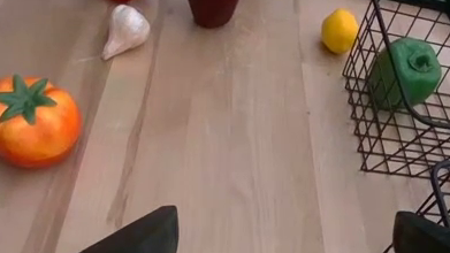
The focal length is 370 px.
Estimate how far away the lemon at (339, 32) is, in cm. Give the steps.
True span ≈ 5.9 cm
Edge pixels: (339, 9), (339, 53)
Apparent span = 53 - 9 = 44 px
Distance from the camera = focal length · true span / apparent span = 370 · 5.9 / 44 = 49.6 cm
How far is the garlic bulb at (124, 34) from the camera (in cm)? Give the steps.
True span ≈ 4.0 cm
Edge pixels: (109, 31), (145, 39)
Apparent span = √((145 - 109)² + (39 - 31)²) = 37 px
Distance from the camera = focal length · true span / apparent span = 370 · 4.0 / 37 = 40.0 cm
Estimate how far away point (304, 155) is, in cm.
41.6
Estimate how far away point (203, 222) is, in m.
0.343
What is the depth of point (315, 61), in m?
0.515
